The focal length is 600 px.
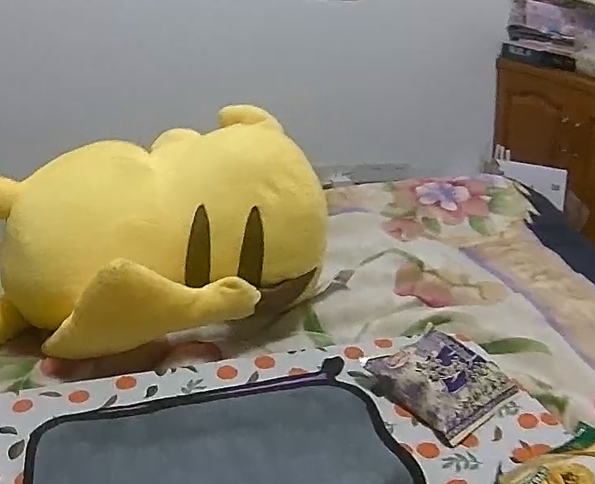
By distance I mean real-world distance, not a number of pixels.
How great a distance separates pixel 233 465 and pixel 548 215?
856mm

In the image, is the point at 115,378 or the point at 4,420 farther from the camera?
the point at 115,378

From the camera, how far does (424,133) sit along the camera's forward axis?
1.949 meters

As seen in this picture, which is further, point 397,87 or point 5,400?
point 397,87

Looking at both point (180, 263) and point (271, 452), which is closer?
point (271, 452)

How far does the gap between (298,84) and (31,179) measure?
124.4cm

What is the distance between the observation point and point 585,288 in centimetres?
84.9

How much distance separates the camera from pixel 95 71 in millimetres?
1558

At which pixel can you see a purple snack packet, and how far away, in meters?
(445,384), 0.532 meters

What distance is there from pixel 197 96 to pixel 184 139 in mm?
1029

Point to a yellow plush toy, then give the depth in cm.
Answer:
[156, 228], 63.6 cm

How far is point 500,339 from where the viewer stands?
2.264 feet

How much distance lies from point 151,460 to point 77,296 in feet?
0.744

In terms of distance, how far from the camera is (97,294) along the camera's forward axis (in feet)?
1.791

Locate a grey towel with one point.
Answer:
(204,473)

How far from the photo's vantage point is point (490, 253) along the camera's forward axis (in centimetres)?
93.7

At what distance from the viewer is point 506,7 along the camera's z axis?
1865 mm

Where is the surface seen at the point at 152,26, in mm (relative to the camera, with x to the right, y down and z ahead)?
(-375, -620, 1567)

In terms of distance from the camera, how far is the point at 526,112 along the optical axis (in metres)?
1.833

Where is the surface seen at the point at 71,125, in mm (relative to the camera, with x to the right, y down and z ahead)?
(-618, -350, 1587)
